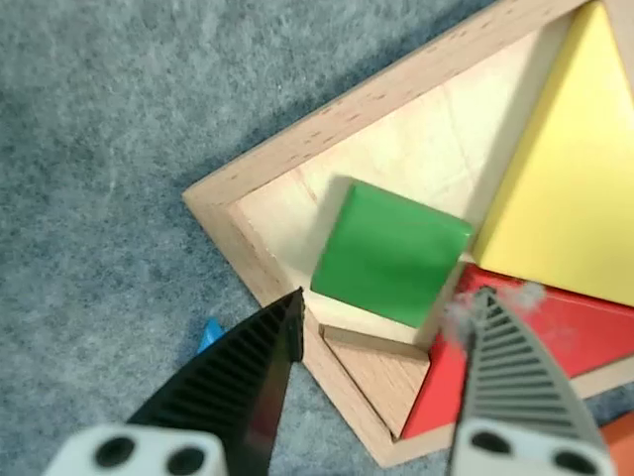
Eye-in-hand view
In the actual world, the point at (x=622, y=220) is how far from the point at (x=518, y=401), in cm? Just the number. 6.7
What distance is the point at (x=622, y=220) from the camera at, in cm? Just the number. 11.9
Determine the distance from the point at (x=268, y=138) to the point at (x=160, y=105). Give it in cm. Just the number. 3.1
I need the actual distance from the point at (x=103, y=224) to the point at (x=34, y=446), not the on-screen one. Give it in cm. Just the number. 11.2
Would the point at (x=320, y=407) be more than 20 centimetres from the camera in this shot? Yes or no? No
When you look at this picture and think about how far things are from the camera, which would you say is nearer, the point at (x=518, y=401) or the point at (x=103, y=224)? point at (x=518, y=401)
